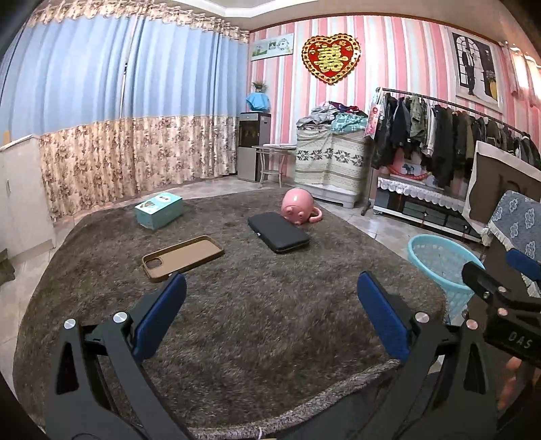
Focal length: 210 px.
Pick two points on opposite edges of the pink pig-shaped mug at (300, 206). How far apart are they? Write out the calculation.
Real size ≈ 10.8 cm
Edge pixels: (281, 202), (322, 212)
Size in pixels = √((322 − 281)² + (212 − 202)²) = 42 px
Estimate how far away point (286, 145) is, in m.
2.62
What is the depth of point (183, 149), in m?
2.47
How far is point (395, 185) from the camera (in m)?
1.83
